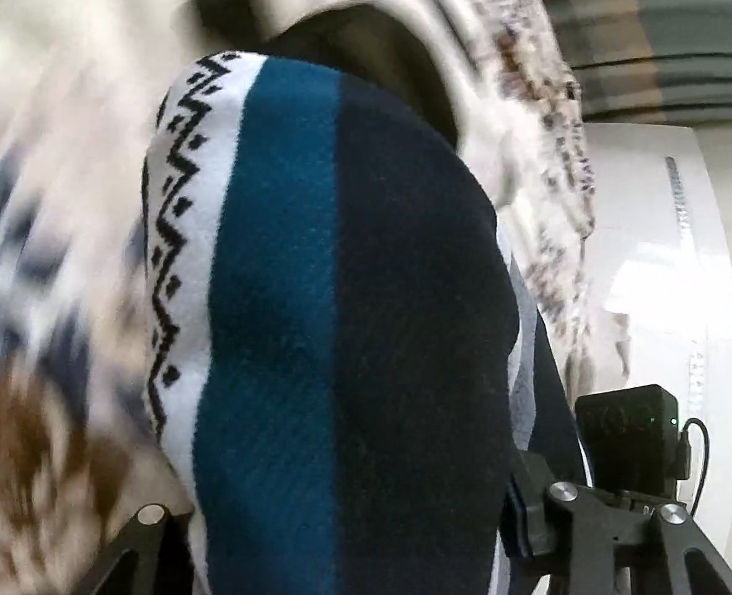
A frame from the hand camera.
<question>Find the knit garment and give the pixel.</question>
<answer>[345, 332]</answer>
<question>Between the point at [264, 20] and the point at [423, 175], what's closest to the camera?</question>
<answer>point at [423, 175]</answer>
